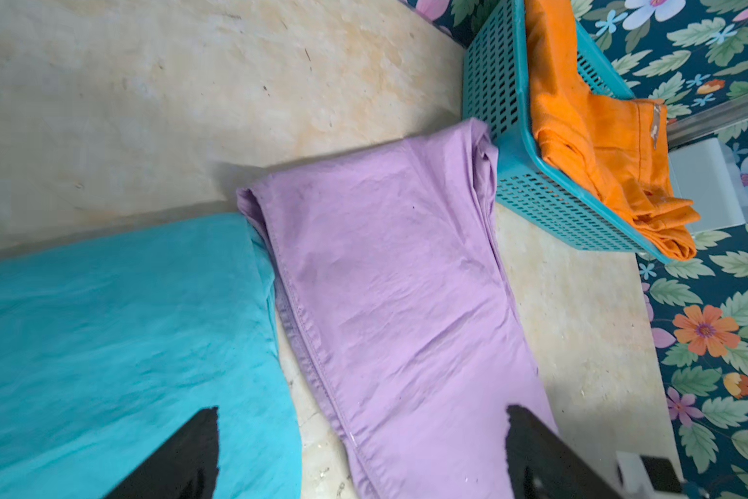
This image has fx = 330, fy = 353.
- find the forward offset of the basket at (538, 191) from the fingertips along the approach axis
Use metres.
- Roughly 0.274 m ahead of the tips.
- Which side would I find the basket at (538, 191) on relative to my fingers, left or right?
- It's right for the basket at (538, 191).
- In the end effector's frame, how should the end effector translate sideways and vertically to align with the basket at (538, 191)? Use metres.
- Move the gripper 0.179 m to the right and 0.030 m down.
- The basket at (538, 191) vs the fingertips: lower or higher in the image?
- The basket at (538, 191) is higher in the image.
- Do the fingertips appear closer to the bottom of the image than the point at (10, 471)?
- No.
